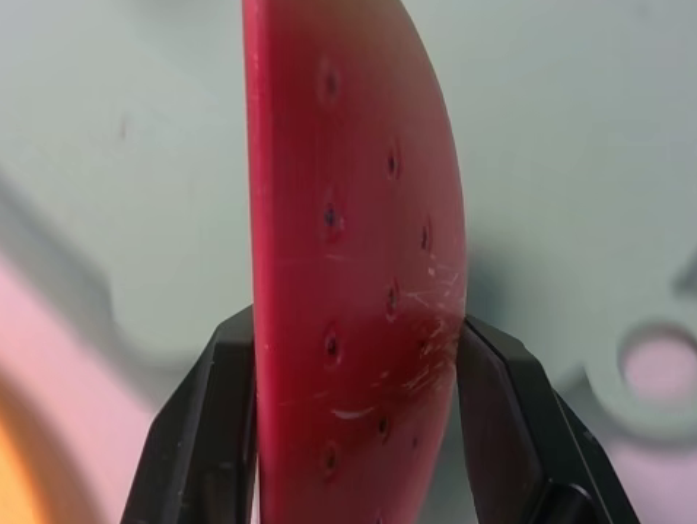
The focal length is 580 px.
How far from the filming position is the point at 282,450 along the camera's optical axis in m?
0.07

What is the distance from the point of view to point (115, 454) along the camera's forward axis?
18.2 cm

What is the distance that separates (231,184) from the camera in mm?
172

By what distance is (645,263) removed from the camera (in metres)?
0.14

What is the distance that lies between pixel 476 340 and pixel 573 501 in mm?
38

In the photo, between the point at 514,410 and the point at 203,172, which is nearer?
the point at 514,410

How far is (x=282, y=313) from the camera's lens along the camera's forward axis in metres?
0.07

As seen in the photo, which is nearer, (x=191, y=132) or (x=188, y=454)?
(x=188, y=454)

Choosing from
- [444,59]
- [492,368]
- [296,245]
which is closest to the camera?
[296,245]

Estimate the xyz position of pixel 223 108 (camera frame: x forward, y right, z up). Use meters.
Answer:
(0.172, -0.037, 0.045)

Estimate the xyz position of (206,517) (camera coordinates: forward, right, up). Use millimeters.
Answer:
(76, -19, -35)

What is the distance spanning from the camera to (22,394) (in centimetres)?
19.2

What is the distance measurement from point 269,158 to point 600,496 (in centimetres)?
6.3

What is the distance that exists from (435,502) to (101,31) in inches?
6.94

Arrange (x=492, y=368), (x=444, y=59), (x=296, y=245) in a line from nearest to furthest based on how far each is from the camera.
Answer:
(x=296, y=245) → (x=492, y=368) → (x=444, y=59)

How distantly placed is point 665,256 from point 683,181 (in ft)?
0.06

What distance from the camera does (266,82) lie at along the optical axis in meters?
0.07

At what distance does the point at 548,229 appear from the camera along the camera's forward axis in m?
0.15

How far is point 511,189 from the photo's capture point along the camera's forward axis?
153mm

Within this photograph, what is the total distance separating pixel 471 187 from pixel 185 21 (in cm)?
9.8

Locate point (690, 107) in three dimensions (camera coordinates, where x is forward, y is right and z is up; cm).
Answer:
(14.3, 8.0, 3.6)

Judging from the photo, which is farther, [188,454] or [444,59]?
[444,59]
